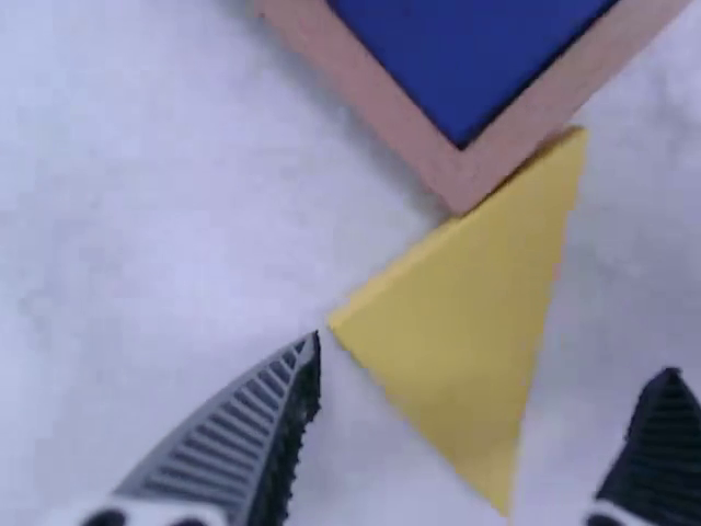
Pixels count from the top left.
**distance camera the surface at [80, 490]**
about 5.9 inches

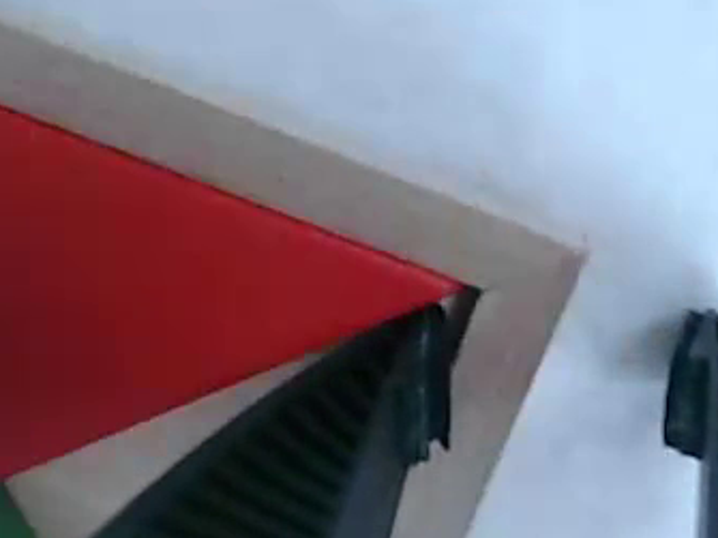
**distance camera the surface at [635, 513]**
about 5.8 inches

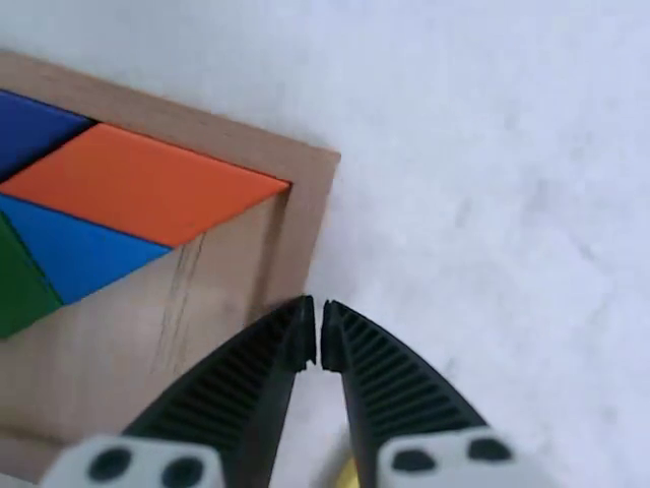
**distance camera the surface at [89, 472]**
about 2.8 inches

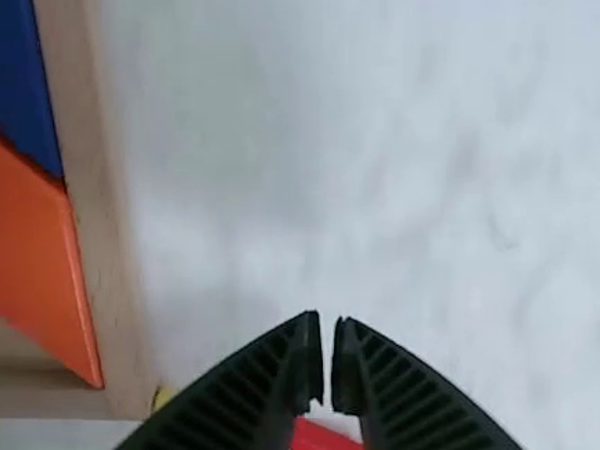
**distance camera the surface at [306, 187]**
about 5.5 inches

